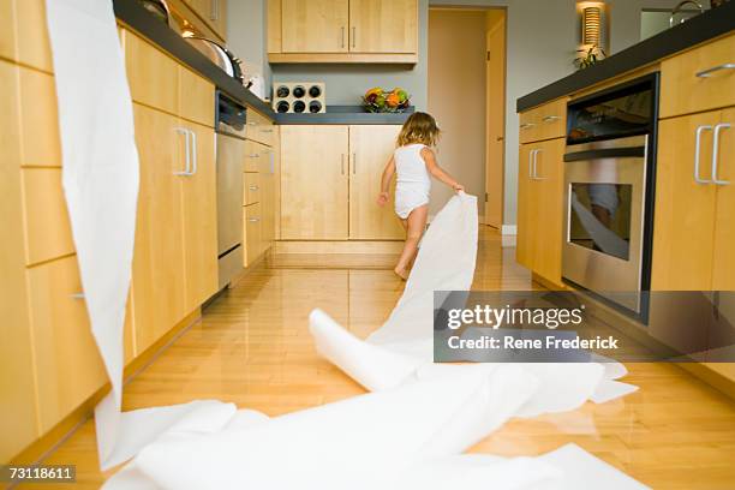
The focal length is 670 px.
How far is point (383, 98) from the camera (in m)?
5.234
